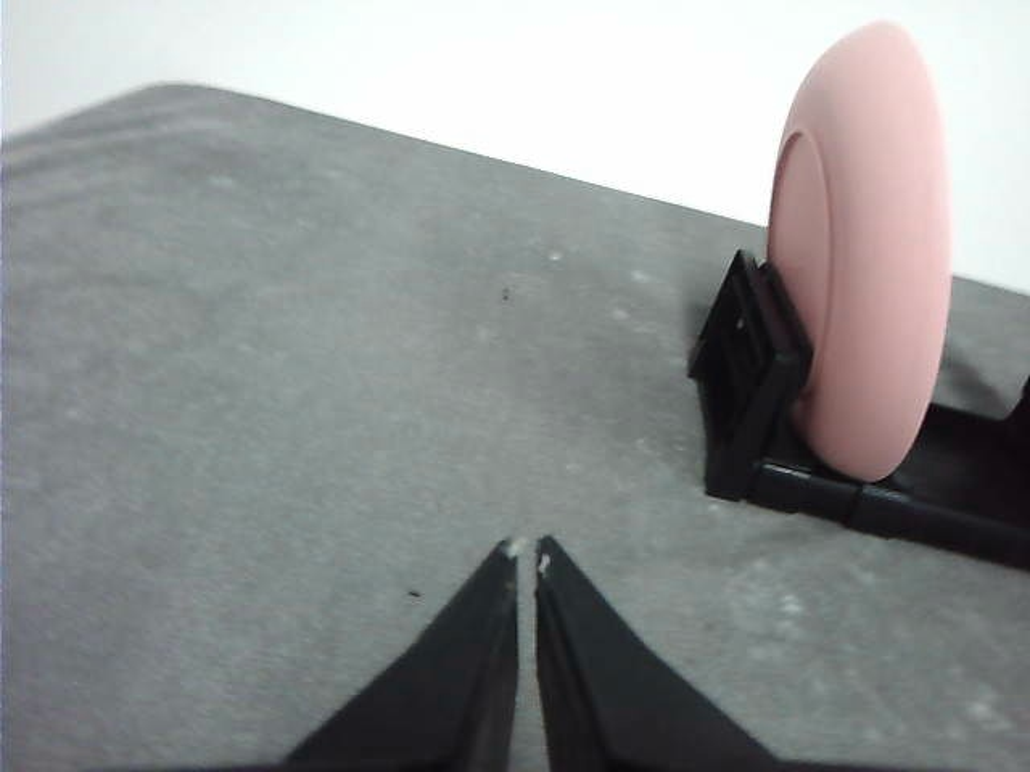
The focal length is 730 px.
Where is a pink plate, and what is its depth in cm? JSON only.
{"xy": [860, 229], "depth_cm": 25.9}
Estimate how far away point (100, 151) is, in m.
0.51
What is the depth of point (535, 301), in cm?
46.8
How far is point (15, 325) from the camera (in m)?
0.33
